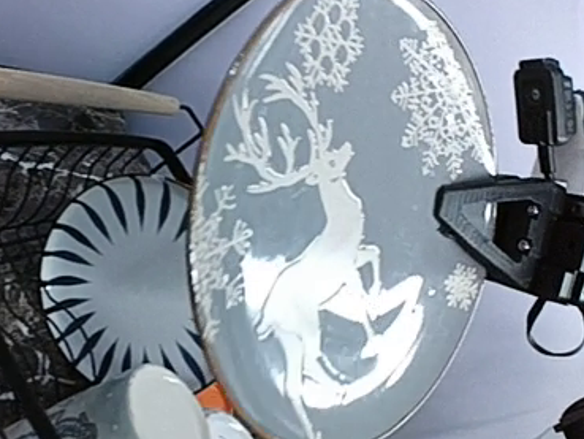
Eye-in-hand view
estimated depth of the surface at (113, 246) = 46.1 cm
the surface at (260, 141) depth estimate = 17.6 cm
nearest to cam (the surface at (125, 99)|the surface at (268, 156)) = the surface at (268, 156)
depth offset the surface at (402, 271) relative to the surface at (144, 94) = -16.4 cm
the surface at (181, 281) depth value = 45.3 cm
